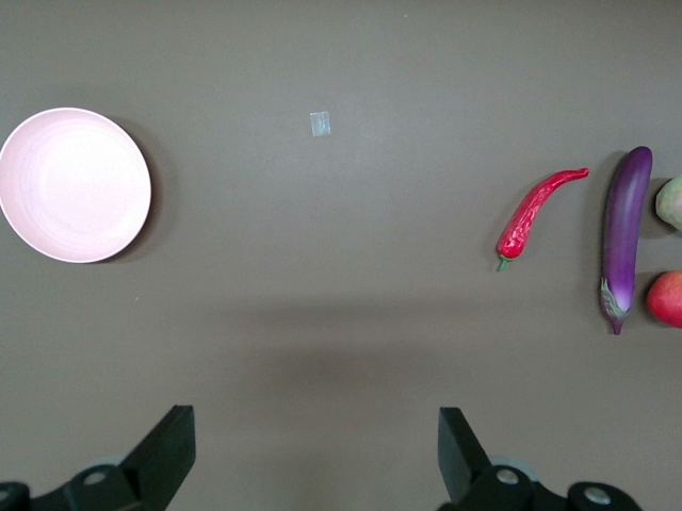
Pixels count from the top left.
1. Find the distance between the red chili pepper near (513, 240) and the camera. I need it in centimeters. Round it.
Maybe 54 cm.
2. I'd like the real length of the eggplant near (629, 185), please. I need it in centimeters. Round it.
Probably 23 cm.
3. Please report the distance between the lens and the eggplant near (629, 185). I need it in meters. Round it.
About 0.52 m from the camera.
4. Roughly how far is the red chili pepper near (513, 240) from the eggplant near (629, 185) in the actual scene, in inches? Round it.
Roughly 6 in in a straight line.
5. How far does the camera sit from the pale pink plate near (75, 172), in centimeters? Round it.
Around 55 cm.
